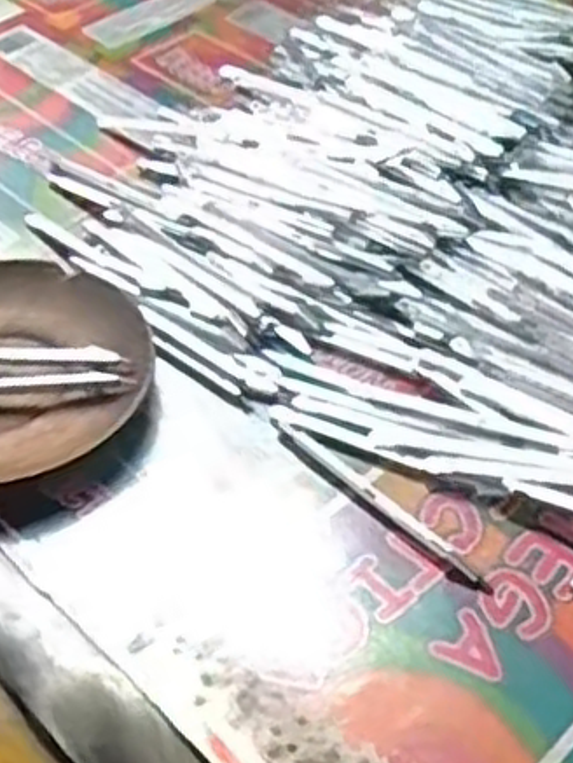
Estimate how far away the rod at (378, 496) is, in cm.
37.3
